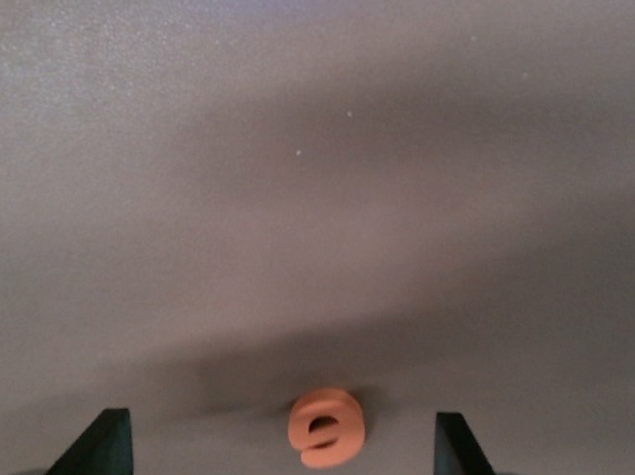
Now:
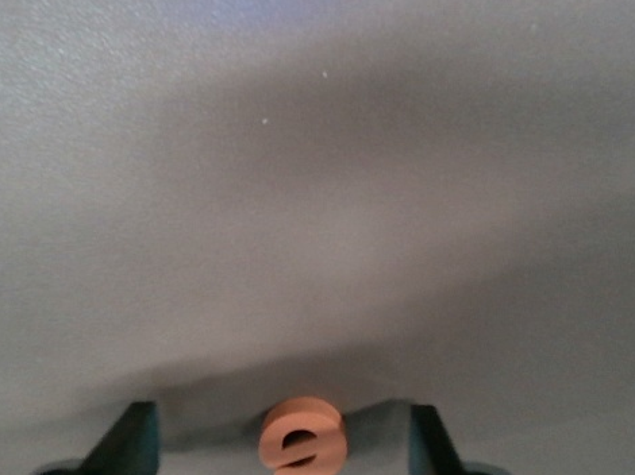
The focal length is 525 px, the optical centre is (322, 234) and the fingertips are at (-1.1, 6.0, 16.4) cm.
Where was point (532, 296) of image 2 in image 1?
[527, 290]
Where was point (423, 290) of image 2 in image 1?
[430, 287]
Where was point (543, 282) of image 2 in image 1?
[537, 278]
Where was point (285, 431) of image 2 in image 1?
[311, 417]
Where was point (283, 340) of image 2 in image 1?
[298, 328]
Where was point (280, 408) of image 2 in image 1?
[306, 397]
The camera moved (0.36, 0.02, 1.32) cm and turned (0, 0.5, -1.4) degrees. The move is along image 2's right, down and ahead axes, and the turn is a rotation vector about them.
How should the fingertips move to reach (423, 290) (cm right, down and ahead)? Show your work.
In image 1: (430, 287)
Lens distortion: small
With the camera's turn undone = (430, 287) rotated by (0, -0.5, 1.4) degrees = (424, 289)
Shift in x = 424 - 423 = 1 px, too small to triangulate
Depth by eye ≈ 14.5 cm
Right of the camera = (x - centre x) * depth / focal length = (423 - 322) * 14.5 / 525 = 2.8 cm
Down from the camera = (y - centre y) * depth / focal length = (290 - 234) * 14.5 / 525 = 1.5 cm
From the fingertips = (right, down, depth) - fingertips = (2.8, 1.5, 14.5) - (-1.1, 6.0, 16.4) = (3.9, -4.5, -1.9) cm
Between the fingers? no
